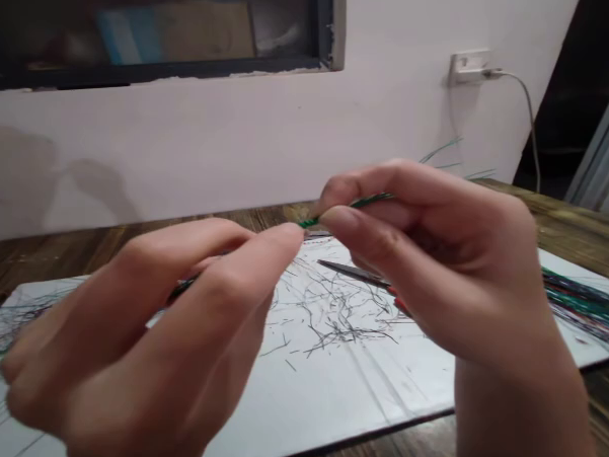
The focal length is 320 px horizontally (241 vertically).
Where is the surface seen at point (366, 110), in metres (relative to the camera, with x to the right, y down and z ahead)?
(0.136, -0.348, 0.692)

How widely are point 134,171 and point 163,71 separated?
26.6 centimetres

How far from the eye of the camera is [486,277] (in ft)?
0.355

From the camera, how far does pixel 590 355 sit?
367 millimetres

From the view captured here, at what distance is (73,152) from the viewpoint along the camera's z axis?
1.889 ft

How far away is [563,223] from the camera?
0.644 meters

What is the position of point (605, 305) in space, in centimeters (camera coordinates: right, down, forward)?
(34.9, 11.7, 41.8)

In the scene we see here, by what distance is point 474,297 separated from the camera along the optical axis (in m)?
0.101

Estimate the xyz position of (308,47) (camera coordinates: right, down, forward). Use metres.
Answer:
(0.009, -0.494, 0.613)

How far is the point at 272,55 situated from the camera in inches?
23.61

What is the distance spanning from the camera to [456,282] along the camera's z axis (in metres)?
0.103

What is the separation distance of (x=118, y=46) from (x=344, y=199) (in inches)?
27.56

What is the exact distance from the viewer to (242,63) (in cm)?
59.1

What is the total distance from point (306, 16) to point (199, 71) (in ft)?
0.849

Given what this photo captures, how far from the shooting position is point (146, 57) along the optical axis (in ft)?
1.787
